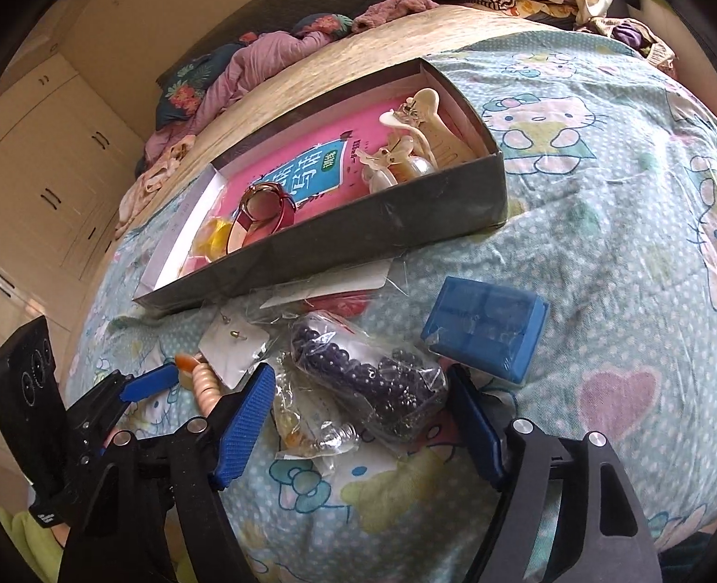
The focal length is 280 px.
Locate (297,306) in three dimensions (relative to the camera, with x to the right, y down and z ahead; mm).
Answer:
(-30, 7, 136)

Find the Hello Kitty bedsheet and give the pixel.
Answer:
(615, 178)

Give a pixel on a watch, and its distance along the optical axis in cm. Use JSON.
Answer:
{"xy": [266, 210], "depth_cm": 20.7}

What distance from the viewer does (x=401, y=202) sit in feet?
0.38

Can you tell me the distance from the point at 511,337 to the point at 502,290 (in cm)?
1.8

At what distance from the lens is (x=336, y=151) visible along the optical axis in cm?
22.4

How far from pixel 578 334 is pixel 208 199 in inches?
15.17

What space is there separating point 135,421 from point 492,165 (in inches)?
13.50

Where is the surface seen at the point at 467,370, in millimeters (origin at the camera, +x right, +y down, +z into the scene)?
(42, 30, 101)

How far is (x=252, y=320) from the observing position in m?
0.16

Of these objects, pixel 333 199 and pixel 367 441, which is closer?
pixel 367 441

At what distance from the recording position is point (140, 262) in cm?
37.8

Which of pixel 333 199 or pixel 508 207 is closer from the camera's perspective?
pixel 508 207

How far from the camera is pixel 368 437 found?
108 mm

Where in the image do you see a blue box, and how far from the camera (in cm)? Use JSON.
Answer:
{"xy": [486, 335], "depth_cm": 8.6}

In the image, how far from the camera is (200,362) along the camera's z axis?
17.0cm

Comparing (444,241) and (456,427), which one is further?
(444,241)

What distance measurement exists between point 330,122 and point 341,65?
40.0 centimetres

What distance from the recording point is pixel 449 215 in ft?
0.40

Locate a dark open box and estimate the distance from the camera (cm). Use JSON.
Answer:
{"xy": [362, 234], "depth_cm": 13.3}

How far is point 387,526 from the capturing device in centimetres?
8.3
